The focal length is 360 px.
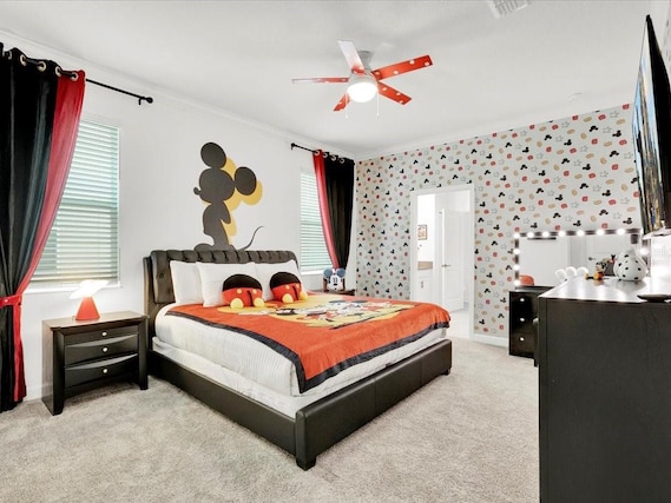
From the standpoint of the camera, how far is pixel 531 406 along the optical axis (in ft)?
9.11

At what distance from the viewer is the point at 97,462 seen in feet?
6.51

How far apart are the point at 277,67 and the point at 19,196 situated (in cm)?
230

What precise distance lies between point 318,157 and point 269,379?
3925mm

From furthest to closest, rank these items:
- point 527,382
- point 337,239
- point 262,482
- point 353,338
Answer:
1. point 337,239
2. point 527,382
3. point 353,338
4. point 262,482

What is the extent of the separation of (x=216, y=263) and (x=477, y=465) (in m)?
2.97

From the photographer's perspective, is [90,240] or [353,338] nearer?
[353,338]

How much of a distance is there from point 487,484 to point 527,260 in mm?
3175

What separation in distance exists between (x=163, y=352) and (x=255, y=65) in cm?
266

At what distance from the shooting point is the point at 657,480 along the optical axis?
3.55 ft

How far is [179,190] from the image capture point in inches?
149

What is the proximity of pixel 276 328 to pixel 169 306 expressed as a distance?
1500 millimetres

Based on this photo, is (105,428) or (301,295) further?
(301,295)

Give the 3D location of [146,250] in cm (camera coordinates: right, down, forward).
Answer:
(-188, -1, 351)

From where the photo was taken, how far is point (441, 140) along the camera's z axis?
509 centimetres

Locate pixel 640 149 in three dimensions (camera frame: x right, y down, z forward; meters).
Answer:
(1.42, -0.48, 1.71)

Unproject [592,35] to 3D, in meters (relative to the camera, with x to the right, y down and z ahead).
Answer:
(1.92, -1.62, 2.73)

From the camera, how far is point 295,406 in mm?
2006

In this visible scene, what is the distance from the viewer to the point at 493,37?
2.74 m

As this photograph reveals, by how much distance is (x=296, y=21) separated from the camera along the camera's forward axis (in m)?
2.52

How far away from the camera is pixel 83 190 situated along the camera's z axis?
10.2 feet

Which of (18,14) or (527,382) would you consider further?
(527,382)

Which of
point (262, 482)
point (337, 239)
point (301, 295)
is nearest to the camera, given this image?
point (262, 482)
